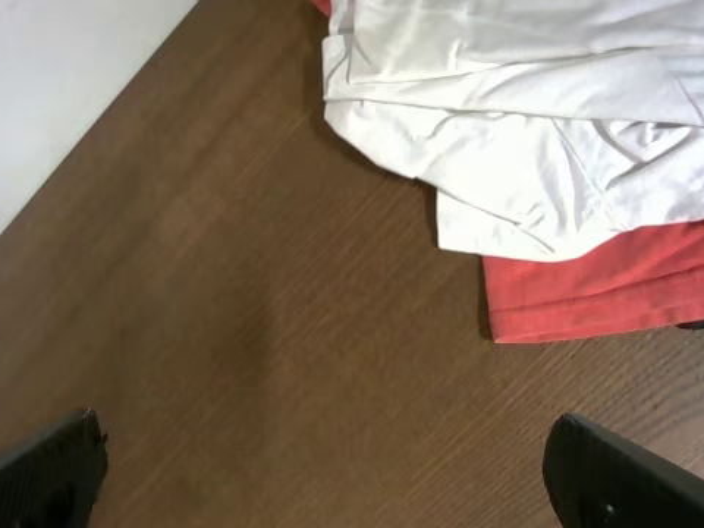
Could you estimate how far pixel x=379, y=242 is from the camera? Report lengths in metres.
0.288m
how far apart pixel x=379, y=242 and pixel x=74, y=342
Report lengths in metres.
0.234m
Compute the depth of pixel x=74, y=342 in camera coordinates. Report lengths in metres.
0.334m
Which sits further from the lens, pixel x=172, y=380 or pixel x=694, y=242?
Pixel x=172, y=380
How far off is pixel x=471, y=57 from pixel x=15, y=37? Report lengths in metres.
0.285m
